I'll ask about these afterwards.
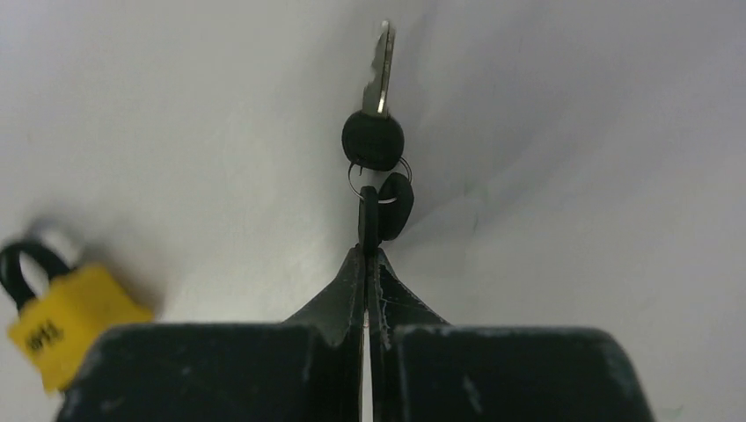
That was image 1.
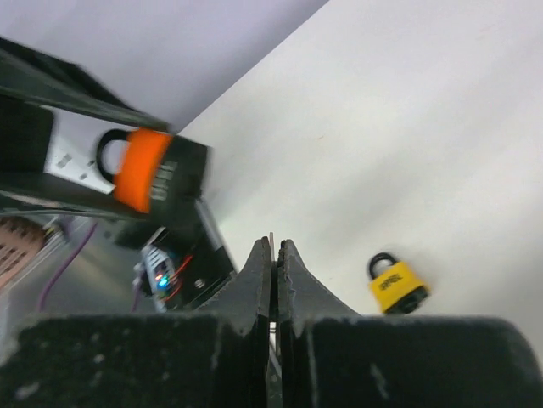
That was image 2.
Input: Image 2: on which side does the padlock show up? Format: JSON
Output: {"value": "right"}
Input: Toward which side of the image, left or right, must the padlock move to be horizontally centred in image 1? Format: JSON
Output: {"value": "right"}
